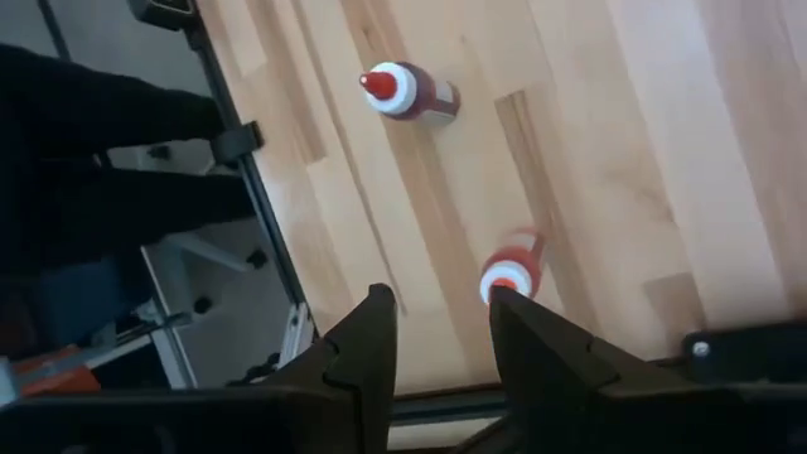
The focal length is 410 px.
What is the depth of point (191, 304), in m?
1.672
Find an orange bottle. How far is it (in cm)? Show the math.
Position in the image: (511, 269)
Edge pixels: (485, 263), (540, 271)
Span in the image = sqrt((540 - 485)^2 + (271 - 263)^2) = 56 px
Actual span: about 3.2 cm
Distance from the camera = focal length * actual span / span in the image = 410 * 3.2 / 56 = 23.4 cm
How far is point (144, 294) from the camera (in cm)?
138.4
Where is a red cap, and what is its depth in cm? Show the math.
Position in the image: (376, 81)
Edge pixels: (362, 86), (396, 86)
Span in the image = 396 - 362 = 34 px
Actual span: about 1.9 cm
Distance from the camera = focal length * actual span / span in the image = 410 * 1.9 / 34 = 22.9 cm
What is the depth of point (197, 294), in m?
1.648
